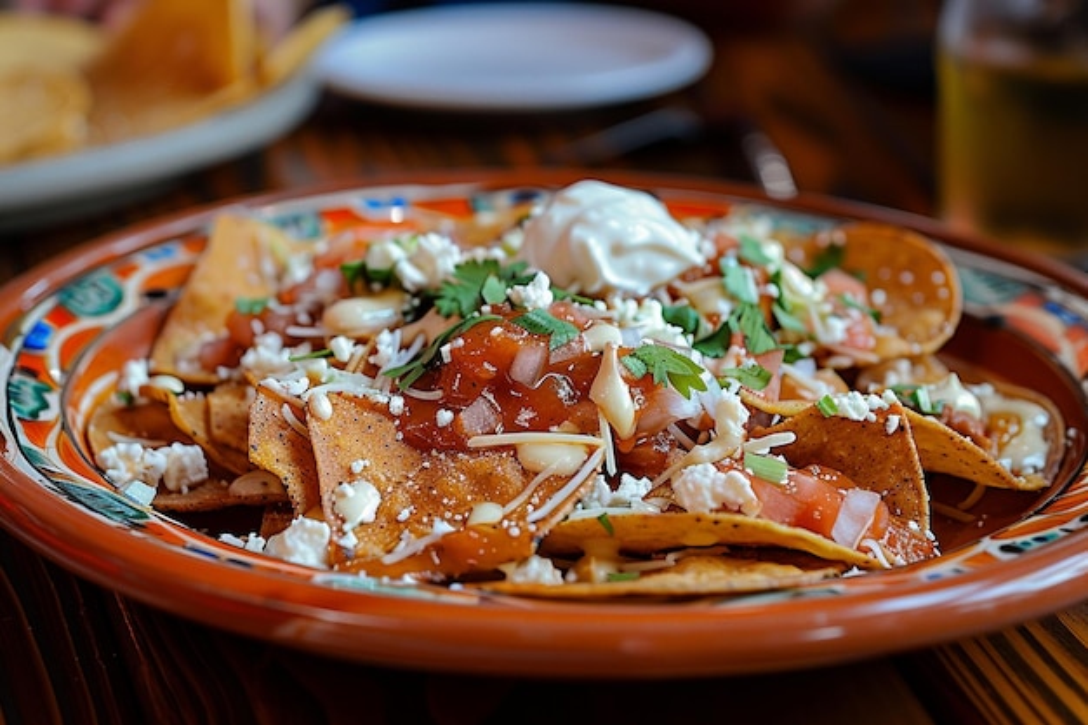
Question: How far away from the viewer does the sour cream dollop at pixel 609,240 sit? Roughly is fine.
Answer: 21in

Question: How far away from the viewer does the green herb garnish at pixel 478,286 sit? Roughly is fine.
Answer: 20in

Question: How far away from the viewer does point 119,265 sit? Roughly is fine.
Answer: 23in

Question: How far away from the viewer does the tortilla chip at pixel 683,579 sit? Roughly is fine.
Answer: 17in

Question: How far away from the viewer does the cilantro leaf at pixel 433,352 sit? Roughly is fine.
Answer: 19in

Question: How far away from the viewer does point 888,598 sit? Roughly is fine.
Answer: 16in

